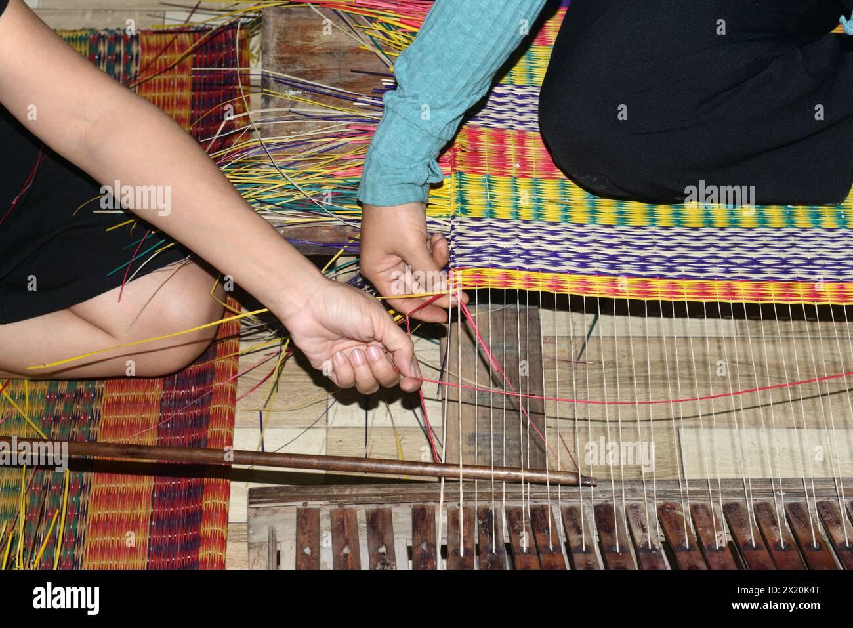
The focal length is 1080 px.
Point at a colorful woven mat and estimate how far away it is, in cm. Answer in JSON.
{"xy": [176, 71], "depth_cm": 98.1}
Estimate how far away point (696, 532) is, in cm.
73.1
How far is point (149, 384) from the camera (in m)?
0.896
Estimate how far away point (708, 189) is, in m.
0.803
